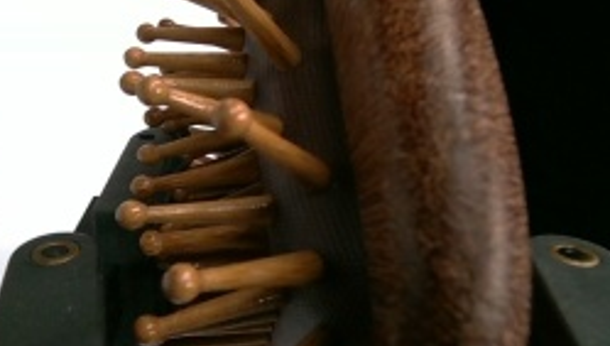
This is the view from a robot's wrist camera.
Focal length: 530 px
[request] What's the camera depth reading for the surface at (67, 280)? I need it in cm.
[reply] 7.0 centimetres
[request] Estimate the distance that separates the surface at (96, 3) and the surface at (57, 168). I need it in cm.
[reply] 12.7 centimetres
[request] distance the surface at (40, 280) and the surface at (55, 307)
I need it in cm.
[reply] 0.7 centimetres
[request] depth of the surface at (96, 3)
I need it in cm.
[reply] 33.7 centimetres
